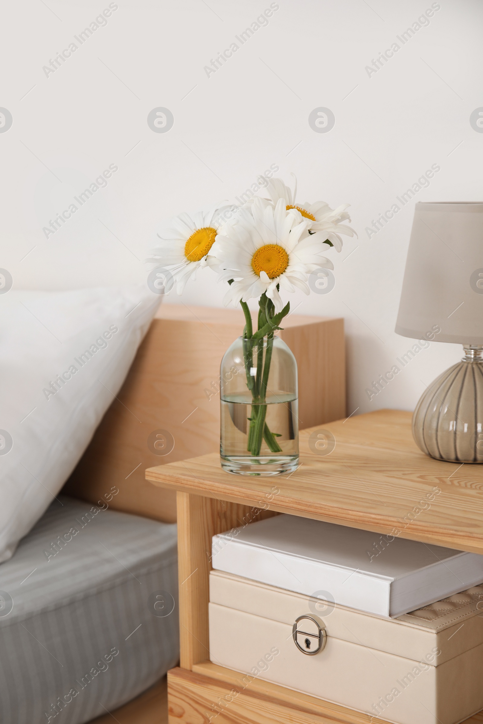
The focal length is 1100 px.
Q1. Check whether the distance from the camera to the wooden headboard is below 3 m.
A1. yes

Q2. Give me the range from the camera to the green stem seen at (261, 371). I need it in metres.
A2. 1.01 m

Q3. How far away from the viewer does the white daisy flower seen at (266, 253) sit? I need it in metres.
A3. 0.98 m

Q4. Need to know if the surface at (138, 381) is further from the camera than the clear glass vase.
A4. yes

